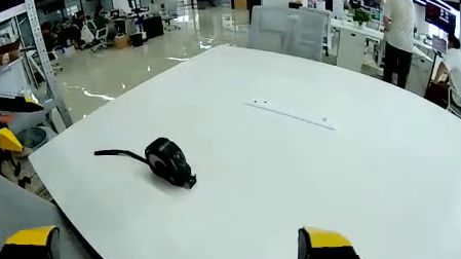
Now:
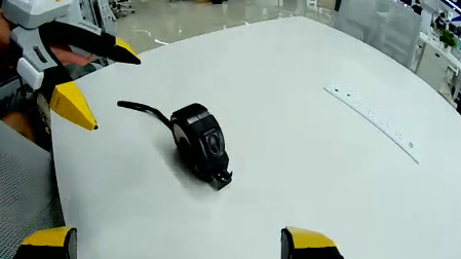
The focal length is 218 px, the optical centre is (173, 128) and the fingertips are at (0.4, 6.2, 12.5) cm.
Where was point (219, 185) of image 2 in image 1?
[189, 185]
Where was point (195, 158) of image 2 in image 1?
[170, 172]
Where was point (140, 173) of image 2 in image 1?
[132, 194]
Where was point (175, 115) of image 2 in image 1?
[148, 148]
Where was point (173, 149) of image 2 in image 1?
[149, 172]
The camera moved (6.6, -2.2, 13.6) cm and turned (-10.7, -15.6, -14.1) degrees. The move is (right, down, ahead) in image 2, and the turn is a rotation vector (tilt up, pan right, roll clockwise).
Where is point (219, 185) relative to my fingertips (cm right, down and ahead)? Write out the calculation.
In image 1: (189, 185)
Lens distortion: small
With the camera's turn undone = (189, 185) rotated by (10.7, 15.6, 14.1) degrees = (239, 155)
Shift in y = 155 - 185 = -30 px
Pixels from centre = 155 - 128 = 27 px
Depth = (focal length · move down - pixels from centre · move ahead) / shift = (218 · (-2.2) - 27 · 13.6) / (-30) = (-479.6 - 367.2) / (-30) = -846.8 / (-30) = 28.2 cm
Right of the camera ≈ 6.3 cm
Down from the camera ≈ 7.7 cm
Offset = (right, down, depth) - fingertips = (6.3, 7.7, 28.2) - (0.4, 6.2, 12.5) = (5.9, 1.5, 15.7) cm
If I closed now, would that point be between the fingertips? no
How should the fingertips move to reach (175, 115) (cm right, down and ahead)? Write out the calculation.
In image 1: (148, 148)
Lens distortion: small
With the camera's turn undone = (148, 148) rotated by (10.7, 15.6, 14.1) degrees = (208, 108)
Shift in x = 208 - 175 = 33 px
Pixels from centre = 208 - 173 = 35 px
Depth = (focal length · move right - pixels from centre · move ahead) / shift = (218 · 6.6 - 35 · 13.6) / 33 = (1438.8 - 476) / 33 = 962.8 / 33 = 29.2 cm
Right of the camera = (x - centre x) · depth / focal length = (175 - 173) · 29.2 / 218 = 0.3 cm
Down from the camera = (y - centre y) · depth / focal length = (115 - 128) · 29.2 / 218 = -1.7 cm
Offset = (right, down, depth) - fingertips = (0.3, -1.7, 29.2) - (0.4, 6.2, 12.5) = (-0.1, -7.9, 16.7) cm
If I closed now, would that point be between the fingertips? no
